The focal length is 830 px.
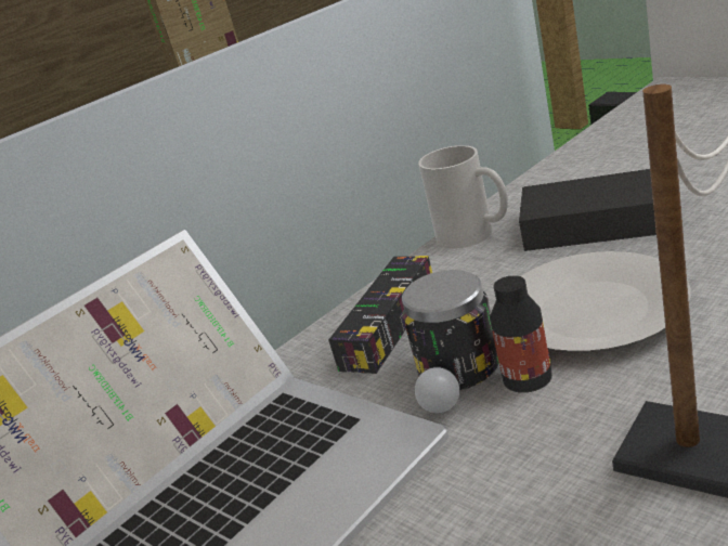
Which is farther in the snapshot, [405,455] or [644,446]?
[405,455]

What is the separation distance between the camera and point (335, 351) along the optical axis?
0.885m

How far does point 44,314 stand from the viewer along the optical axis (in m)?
0.785

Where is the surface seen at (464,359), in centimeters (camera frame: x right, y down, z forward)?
(9.6, 8.3, 79.2)

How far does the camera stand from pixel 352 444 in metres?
0.762

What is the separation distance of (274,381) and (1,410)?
0.264 m

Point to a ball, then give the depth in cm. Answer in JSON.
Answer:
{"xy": [437, 390], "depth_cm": 76.6}

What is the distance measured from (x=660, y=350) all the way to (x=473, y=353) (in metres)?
0.180

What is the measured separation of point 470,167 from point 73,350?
0.527 metres

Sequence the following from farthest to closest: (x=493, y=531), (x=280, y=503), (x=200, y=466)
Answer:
(x=200, y=466) > (x=280, y=503) > (x=493, y=531)

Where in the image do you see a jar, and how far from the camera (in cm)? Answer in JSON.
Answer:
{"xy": [451, 326], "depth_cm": 77.6}

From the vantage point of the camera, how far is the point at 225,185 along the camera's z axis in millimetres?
1210

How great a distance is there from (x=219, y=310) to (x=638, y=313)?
436 millimetres

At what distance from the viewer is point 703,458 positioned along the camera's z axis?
24.88 inches

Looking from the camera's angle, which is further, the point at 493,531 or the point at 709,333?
the point at 709,333

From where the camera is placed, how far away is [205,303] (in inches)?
34.21

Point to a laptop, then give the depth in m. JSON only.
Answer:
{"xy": [158, 425], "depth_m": 0.802}

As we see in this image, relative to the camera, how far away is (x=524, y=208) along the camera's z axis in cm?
104.3

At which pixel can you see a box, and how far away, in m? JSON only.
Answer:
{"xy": [587, 210], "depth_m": 0.994}

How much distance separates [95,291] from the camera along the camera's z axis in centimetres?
81.6

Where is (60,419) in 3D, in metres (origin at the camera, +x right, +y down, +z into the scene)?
(-0.274, 0.133, 0.759)
